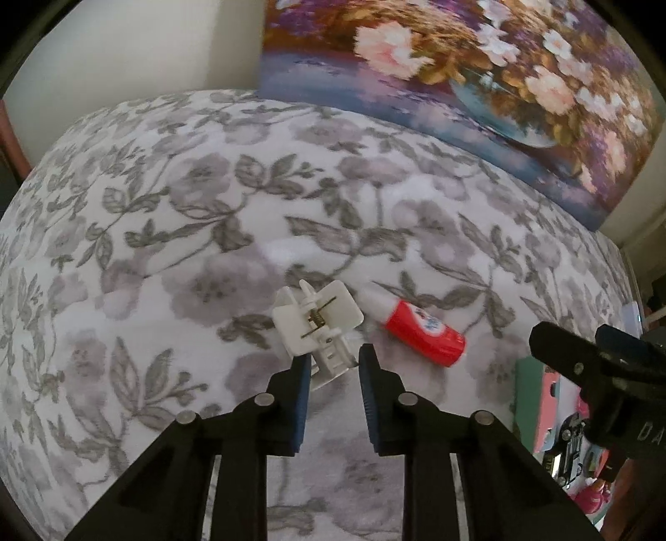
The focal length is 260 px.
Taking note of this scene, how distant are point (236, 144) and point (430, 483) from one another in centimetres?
28.2

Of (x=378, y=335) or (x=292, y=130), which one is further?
(x=292, y=130)

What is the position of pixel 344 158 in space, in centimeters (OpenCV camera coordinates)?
(1.1, -12.0, 22.0)

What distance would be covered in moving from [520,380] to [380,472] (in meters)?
0.13

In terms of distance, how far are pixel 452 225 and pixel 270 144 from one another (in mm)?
189

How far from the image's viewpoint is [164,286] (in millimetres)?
149

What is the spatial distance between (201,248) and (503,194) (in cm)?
31.8

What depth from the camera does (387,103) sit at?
24.6cm

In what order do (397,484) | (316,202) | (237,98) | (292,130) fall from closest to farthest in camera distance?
(397,484), (316,202), (292,130), (237,98)

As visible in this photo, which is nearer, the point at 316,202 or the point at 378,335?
the point at 378,335

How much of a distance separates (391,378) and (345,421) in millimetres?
67

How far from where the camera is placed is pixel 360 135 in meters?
0.24

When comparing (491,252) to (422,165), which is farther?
(422,165)

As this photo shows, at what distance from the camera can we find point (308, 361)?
4.11 inches

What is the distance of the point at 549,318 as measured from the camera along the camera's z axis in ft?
0.59

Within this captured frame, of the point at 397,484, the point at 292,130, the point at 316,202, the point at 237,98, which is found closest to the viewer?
the point at 397,484

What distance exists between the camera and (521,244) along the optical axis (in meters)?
0.21

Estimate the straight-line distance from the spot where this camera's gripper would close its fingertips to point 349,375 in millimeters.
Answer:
26

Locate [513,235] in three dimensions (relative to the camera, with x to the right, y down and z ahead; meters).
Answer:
(0.191, -0.053, 0.215)

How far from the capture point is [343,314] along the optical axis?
4.47 inches

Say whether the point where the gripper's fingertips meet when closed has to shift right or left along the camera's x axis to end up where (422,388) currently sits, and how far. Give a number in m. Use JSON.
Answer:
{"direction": "right", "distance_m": 0.058}

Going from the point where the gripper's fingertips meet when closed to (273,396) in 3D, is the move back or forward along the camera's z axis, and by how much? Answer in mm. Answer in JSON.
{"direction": "back", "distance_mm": 56}

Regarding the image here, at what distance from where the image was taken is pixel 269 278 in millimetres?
163

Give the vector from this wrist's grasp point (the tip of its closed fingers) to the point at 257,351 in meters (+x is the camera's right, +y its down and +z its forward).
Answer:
(-0.044, 0.004, 0.014)

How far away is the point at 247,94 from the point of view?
26.4cm

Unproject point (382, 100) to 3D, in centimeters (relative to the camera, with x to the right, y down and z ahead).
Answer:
(6.0, -22.3, 24.4)

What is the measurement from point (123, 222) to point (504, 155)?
44.1 cm
